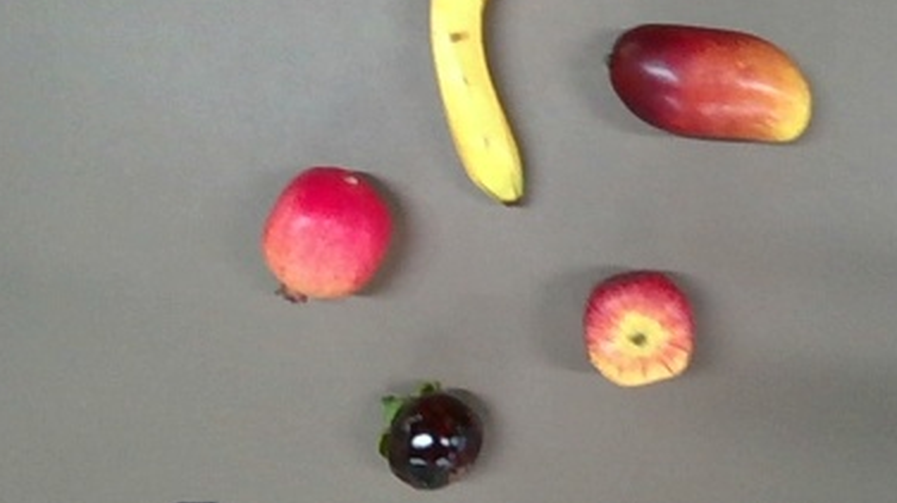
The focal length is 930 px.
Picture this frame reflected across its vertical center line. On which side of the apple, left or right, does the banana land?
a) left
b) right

b) right

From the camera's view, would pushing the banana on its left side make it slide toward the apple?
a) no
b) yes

b) yes

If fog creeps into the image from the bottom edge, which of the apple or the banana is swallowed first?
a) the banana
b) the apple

b) the apple

